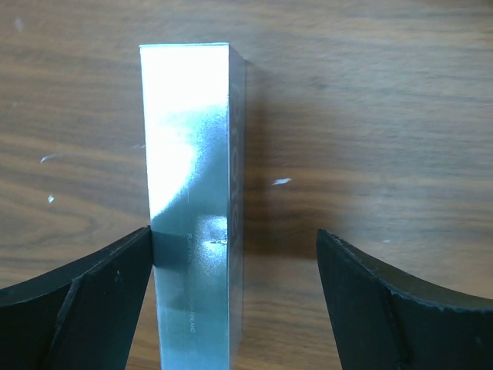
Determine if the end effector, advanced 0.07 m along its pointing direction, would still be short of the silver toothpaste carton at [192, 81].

No.

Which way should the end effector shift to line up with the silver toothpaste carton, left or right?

Left.

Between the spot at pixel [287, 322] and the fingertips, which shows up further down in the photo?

The spot at pixel [287, 322].

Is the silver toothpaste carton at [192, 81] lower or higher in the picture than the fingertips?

Higher.

